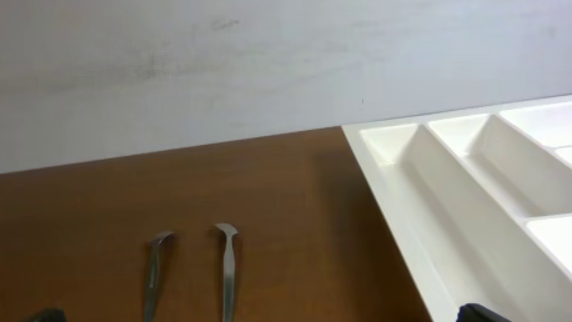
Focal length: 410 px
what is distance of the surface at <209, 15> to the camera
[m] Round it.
0.55
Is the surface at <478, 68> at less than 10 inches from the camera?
No.
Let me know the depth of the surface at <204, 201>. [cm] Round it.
47
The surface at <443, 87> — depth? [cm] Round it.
62
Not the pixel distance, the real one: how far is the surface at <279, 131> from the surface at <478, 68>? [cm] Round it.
31
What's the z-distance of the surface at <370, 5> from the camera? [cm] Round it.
56
